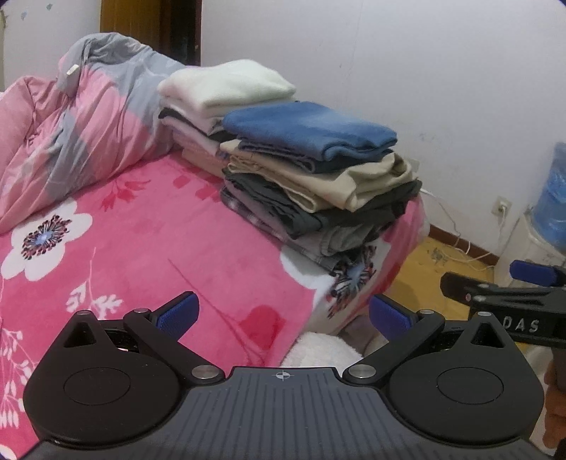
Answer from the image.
Now find how far the surface at [272, 74] is from the bed located at [149, 254]. -> approx 16.3 inches
How far into the scene is the white fleece located at [226, 84], counting from the camera? -> I'd estimate 16.6 inches.
distance from camera to the surface at [495, 270]? -> The depth is 40.7 inches.
